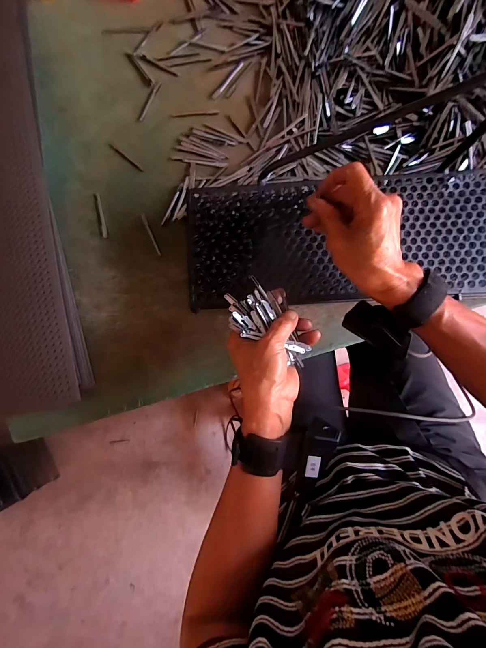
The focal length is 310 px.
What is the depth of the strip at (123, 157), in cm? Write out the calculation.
Edge pixels: (107, 144), (143, 171)
True size ≈ 6.7 cm
Apparent size = √((143 − 107)² + (171 − 144)²) = 45 px
Depth = focal length × true size / apparent size = 310 × 6.7 / 45 = 46.2 cm
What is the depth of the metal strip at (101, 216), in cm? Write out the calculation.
Edge pixels: (97, 193), (105, 239)
True size ≈ 6.8 cm
Apparent size = √((105 − 97)² + (239 − 193)²) = 47 px
Depth = focal length × true size / apparent size = 310 × 6.8 / 47 = 44.9 cm
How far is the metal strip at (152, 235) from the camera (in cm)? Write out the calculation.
Edge pixels: (142, 214), (160, 256)
True size ≈ 6.6 cm
Apparent size = √((160 − 142)² + (256 − 214)²) = 46 px
Depth = focal length × true size / apparent size = 310 × 6.6 / 46 = 44.5 cm
